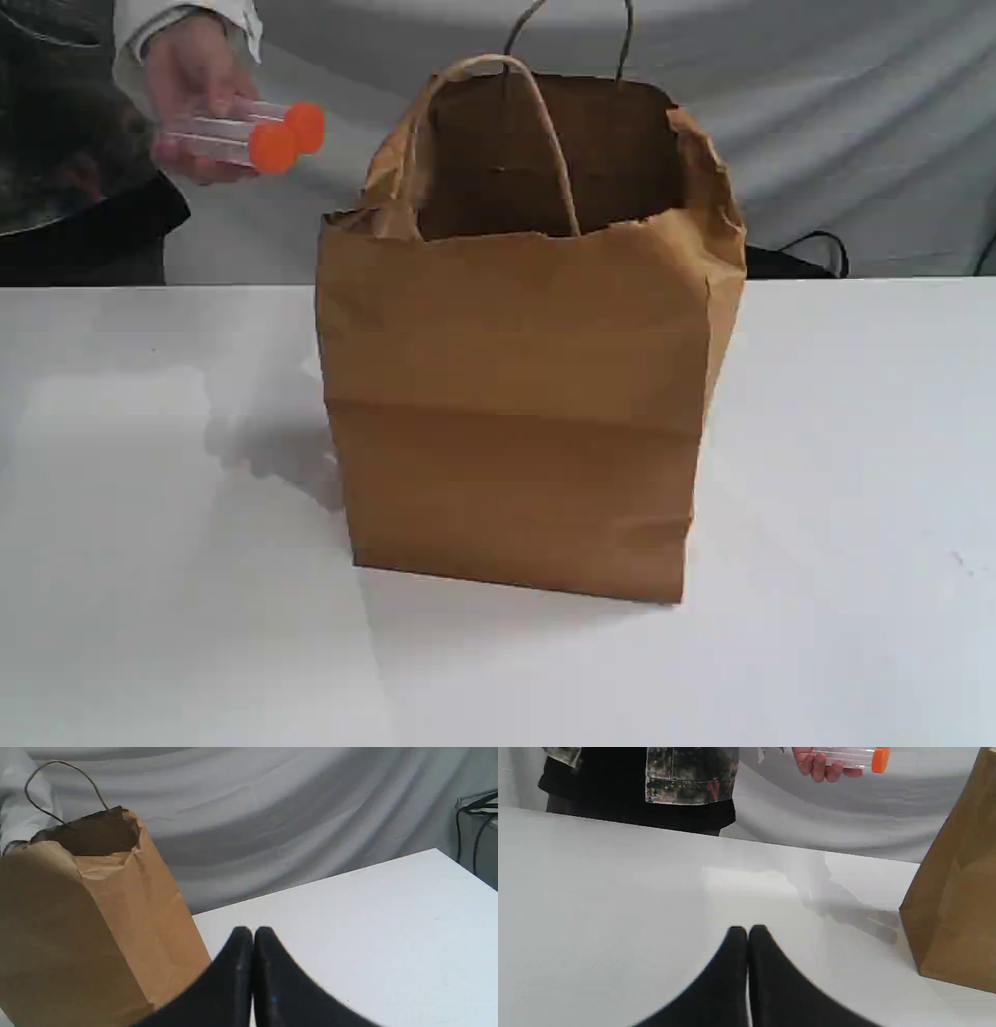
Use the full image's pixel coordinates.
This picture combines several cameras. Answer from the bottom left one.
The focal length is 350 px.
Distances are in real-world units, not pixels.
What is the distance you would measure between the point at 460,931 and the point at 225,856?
3.209 ft

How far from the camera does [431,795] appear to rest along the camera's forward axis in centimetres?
130.9

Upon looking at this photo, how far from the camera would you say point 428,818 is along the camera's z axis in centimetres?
135.1

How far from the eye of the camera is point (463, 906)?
0.506 metres

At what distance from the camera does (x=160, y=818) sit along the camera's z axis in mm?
1305

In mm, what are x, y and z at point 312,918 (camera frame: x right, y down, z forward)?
(103, 88, 608)

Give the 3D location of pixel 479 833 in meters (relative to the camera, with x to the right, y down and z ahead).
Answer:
(0.734, -0.112, 1.153)

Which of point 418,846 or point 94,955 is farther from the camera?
point 418,846

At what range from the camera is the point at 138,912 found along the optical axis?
376mm

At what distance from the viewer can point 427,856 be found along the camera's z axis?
68.7cm

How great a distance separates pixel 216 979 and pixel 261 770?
1193 mm

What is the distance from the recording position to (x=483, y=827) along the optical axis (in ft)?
3.689

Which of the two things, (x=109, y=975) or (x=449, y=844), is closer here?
(x=109, y=975)

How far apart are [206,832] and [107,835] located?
2.755 feet

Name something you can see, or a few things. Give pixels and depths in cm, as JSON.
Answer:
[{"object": "bag", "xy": [97, 922], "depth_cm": 33.9}]

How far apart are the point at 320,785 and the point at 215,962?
1197 millimetres

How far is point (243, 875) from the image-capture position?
4.592 ft
